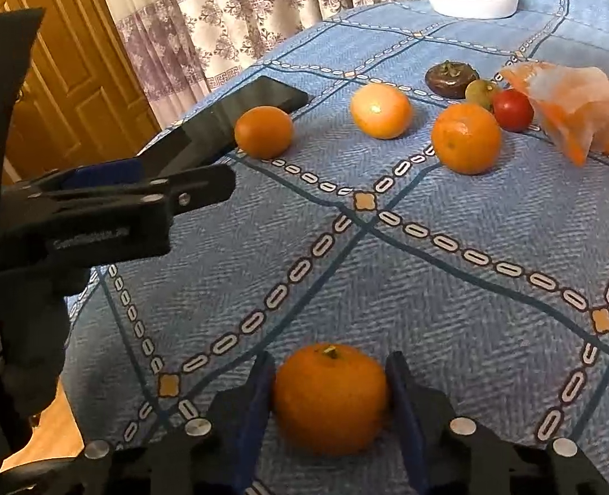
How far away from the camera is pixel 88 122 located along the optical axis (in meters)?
1.44

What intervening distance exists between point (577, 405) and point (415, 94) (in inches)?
9.55

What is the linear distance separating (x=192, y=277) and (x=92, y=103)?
1.77 m

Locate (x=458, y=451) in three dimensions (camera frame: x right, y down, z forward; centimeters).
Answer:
(3.4, 4.5, 6.1)

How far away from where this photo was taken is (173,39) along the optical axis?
1212 mm

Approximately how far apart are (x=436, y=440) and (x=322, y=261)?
0.10m

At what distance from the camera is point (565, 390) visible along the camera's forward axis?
0.09 metres

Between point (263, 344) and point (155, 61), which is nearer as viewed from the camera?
point (263, 344)

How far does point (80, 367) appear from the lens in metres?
0.16

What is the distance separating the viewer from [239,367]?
0.14m

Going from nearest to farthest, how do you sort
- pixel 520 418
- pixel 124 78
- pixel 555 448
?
pixel 555 448 < pixel 520 418 < pixel 124 78

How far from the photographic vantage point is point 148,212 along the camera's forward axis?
10.0 cm

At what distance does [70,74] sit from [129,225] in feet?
6.07

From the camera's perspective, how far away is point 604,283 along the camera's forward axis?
0.11 meters

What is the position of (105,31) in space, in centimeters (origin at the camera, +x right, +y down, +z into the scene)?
(-101.7, -110.7, 128.1)

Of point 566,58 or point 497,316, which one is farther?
point 566,58

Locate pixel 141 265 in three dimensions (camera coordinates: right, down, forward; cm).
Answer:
(-10.2, 1.0, 20.1)

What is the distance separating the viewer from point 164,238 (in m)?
0.10

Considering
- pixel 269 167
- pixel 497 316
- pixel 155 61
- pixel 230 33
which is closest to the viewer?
pixel 497 316

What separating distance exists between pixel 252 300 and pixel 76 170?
0.15m

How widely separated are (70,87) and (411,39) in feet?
5.65

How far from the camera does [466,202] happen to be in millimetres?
158

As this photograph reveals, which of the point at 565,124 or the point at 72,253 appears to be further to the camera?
the point at 565,124
